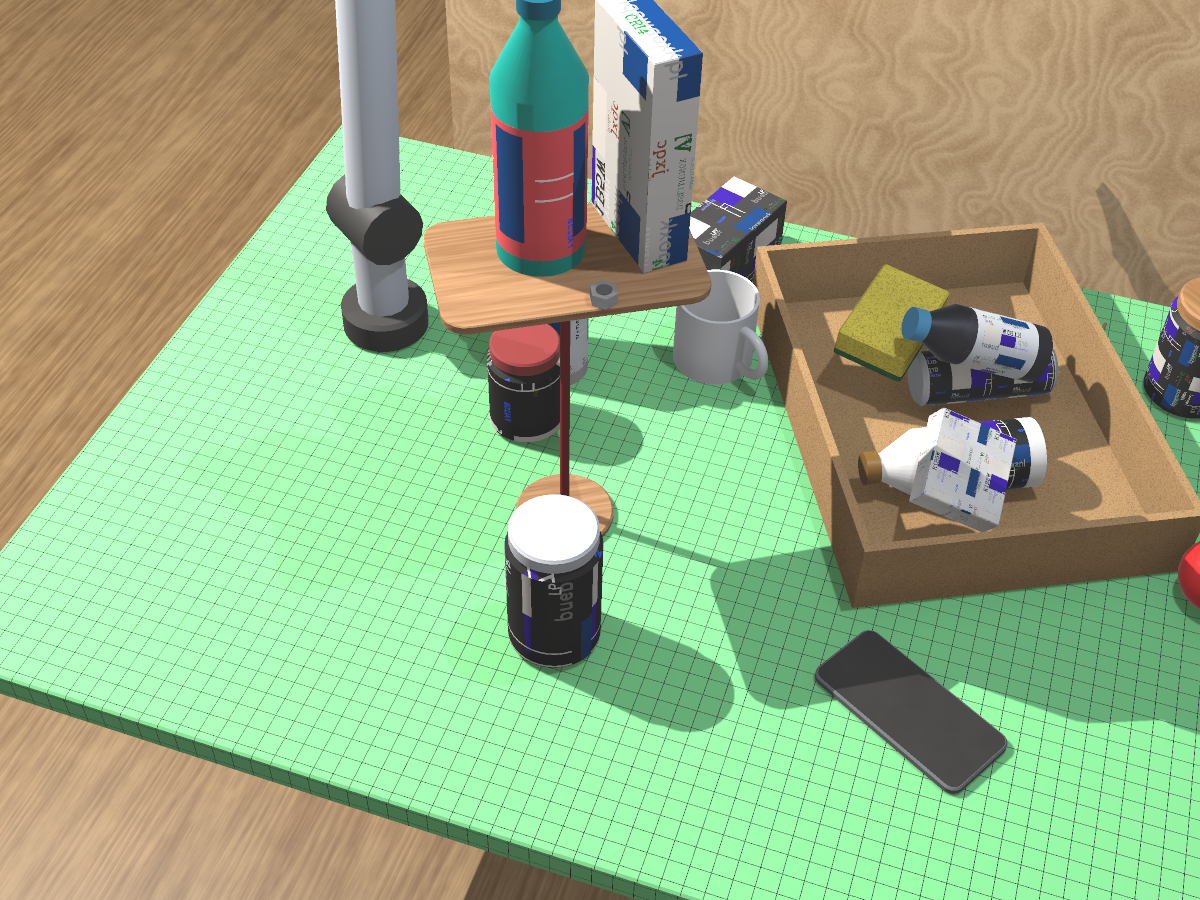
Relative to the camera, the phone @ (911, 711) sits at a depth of 4 feet.
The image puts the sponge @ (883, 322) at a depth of 5 feet.
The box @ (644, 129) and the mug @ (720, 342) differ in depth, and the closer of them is the box.
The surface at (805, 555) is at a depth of 4 feet.
